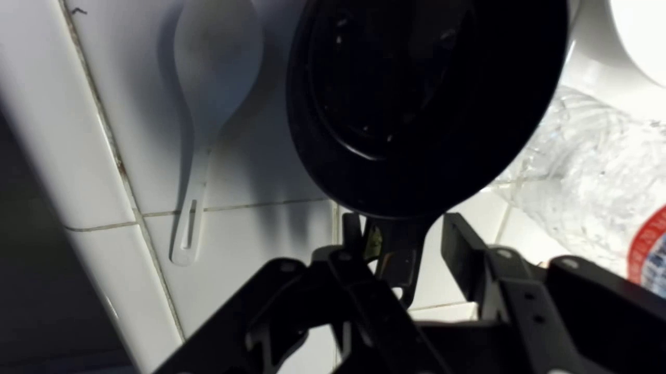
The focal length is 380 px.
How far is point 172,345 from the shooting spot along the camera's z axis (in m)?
0.259

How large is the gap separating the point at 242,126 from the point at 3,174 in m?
1.186

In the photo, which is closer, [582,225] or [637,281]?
[637,281]

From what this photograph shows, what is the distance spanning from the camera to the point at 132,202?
0.192m

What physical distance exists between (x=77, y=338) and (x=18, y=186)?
26.67 inches

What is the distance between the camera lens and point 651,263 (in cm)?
11.3

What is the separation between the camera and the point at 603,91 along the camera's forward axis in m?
0.207

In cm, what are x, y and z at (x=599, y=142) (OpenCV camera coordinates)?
(10.3, -1.9, 14.9)

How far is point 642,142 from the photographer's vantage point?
137 millimetres

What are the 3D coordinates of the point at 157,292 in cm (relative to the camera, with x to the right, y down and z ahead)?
(-10.7, 6.1, 22.9)

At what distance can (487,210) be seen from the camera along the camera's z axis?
245 mm

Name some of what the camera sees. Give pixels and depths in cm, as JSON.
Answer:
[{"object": "white plastic spoon", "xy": [216, 63], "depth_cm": 15.5}, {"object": "small black pot", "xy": [499, 114], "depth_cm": 14.3}, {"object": "flat handle", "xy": [404, 259], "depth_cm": 16.7}]

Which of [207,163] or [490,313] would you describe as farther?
[207,163]

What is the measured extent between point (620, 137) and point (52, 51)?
21.9 cm

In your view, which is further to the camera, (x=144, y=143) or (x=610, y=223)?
(x=144, y=143)

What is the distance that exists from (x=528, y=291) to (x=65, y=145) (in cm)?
18.8

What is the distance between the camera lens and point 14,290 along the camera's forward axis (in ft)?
4.073

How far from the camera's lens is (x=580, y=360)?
0.074m
